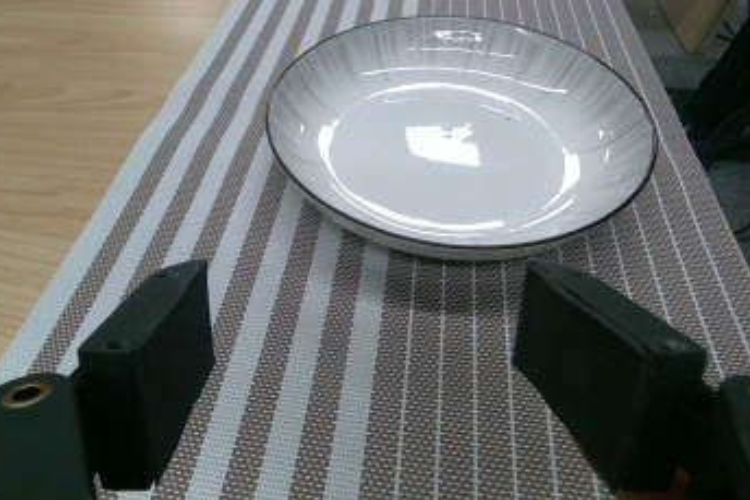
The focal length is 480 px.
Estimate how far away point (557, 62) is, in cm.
26.2
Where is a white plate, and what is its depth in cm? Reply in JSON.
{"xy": [463, 138], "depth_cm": 25.5}
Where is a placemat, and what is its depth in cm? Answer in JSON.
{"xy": [369, 420], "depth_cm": 17.0}
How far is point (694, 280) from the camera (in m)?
0.201
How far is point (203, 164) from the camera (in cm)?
26.0
